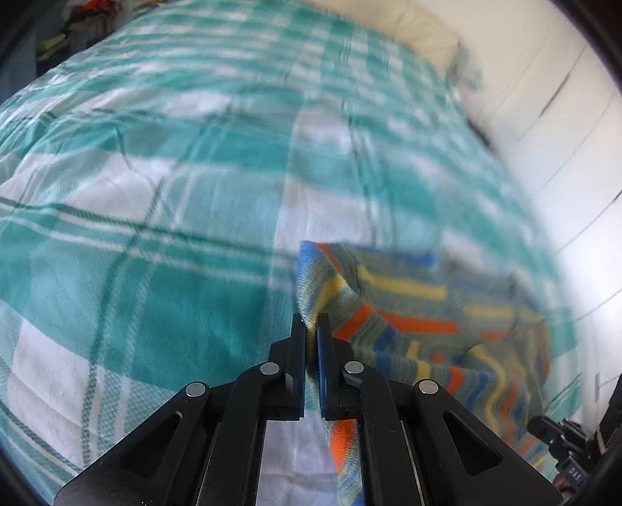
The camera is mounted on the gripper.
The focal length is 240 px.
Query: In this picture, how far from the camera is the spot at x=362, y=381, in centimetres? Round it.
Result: 7 centimetres or so.
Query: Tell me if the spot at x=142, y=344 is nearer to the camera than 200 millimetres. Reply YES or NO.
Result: YES
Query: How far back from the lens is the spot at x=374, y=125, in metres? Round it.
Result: Around 0.34 metres.
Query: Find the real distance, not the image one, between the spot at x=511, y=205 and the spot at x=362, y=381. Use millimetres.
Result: approx 661 millimetres
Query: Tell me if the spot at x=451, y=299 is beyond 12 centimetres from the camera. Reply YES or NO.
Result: YES
